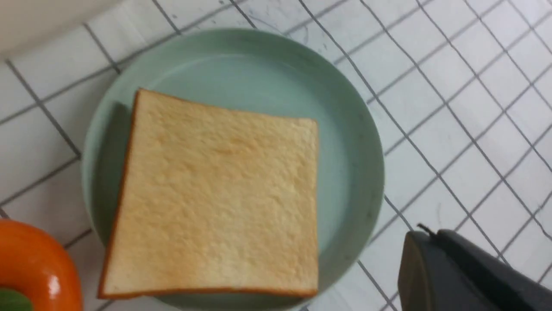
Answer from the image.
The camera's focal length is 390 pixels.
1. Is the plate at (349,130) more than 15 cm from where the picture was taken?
yes
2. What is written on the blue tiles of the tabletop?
The tiles aren't blue; they are white with dark lines between them, and no writing is visible on them.
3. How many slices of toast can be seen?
One slice
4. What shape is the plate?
Round
